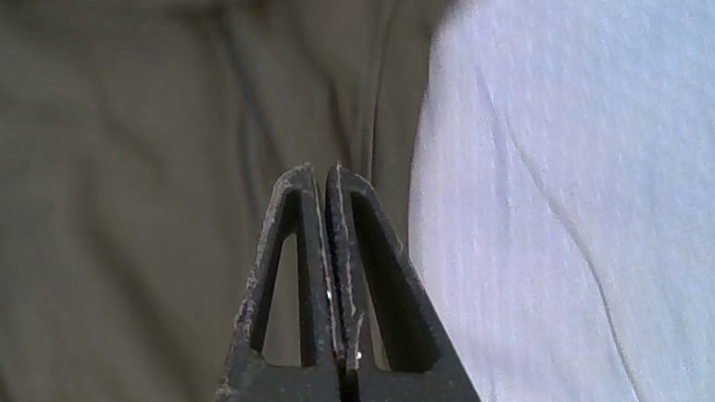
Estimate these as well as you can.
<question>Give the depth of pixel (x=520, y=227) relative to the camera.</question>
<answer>Roughly 24.8 cm</answer>
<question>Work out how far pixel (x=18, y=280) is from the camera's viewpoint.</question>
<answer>Roughly 22.3 cm</answer>
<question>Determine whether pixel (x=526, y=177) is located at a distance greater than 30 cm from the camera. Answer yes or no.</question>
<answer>No</answer>
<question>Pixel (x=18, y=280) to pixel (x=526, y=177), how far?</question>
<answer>Roughly 20.7 cm</answer>
